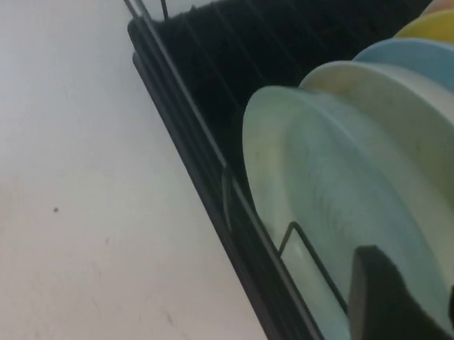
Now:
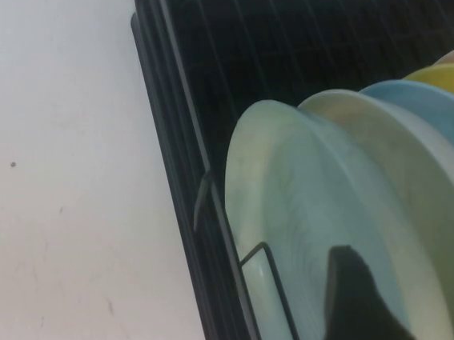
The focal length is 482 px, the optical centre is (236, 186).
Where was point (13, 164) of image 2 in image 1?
[55, 209]
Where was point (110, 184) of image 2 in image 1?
[145, 208]
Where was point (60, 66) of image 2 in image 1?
[79, 114]
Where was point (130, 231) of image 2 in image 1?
[173, 247]
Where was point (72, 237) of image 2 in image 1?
[121, 263]
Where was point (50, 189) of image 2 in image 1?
[92, 224]
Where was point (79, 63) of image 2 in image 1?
[96, 108]
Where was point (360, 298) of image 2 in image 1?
on the gripper
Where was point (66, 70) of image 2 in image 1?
[85, 116]
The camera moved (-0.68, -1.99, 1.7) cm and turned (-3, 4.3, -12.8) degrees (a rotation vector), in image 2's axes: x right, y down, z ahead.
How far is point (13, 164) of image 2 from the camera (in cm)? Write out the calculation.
Same point in image 1: (55, 209)
Lens distortion: small
With the camera's turn undone = (55, 209) rotated by (3, -4.3, 12.8) degrees = (15, 138)
Shift in y = 138 − 164 = -26 px
Pixels from centre = 138 − 186 = -48 px
Depth = (focal length × move down − pixels from centre × move ahead) / shift = (482 × (-1.99) − (-48) × 1.7) / (-26) = (-959.18 − (-81.6)) / (-26) = -877.58 / (-26) = 33.8 cm
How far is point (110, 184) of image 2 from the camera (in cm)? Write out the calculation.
Same point in image 1: (145, 208)
Lens distortion: small
With the camera's turn undone = (145, 208) rotated by (3, -4.3, 12.8) degrees = (107, 158)
Shift in y = 158 − 184 = -26 px
Pixels from centre = 158 − 186 = -28 px
Depth = (focal length × move down − pixels from centre × move ahead) / shift = (482 × (-1.99) − (-28) × 1.7) / (-26) = (-959.18 − (-47.6)) / (-26) = -911.58 / (-26) = 35.1 cm
